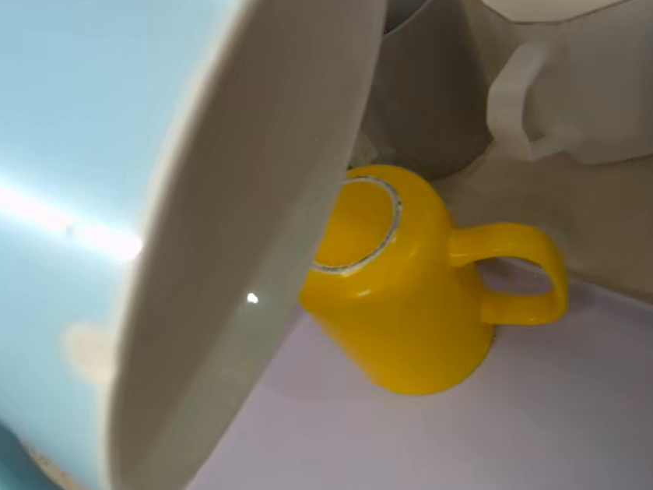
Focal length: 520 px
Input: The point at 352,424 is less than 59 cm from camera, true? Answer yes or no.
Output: Yes
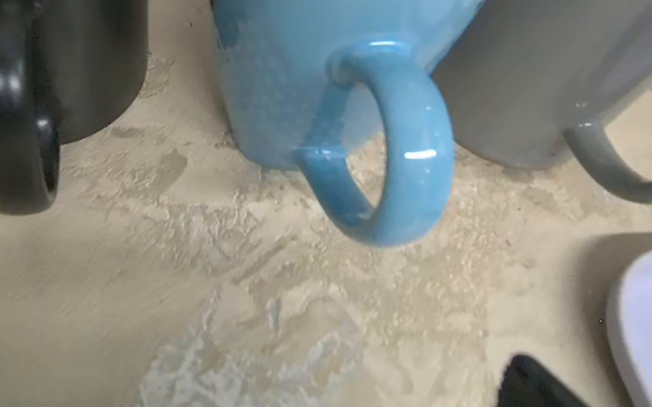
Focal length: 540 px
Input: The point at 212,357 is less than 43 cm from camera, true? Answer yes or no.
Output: Yes
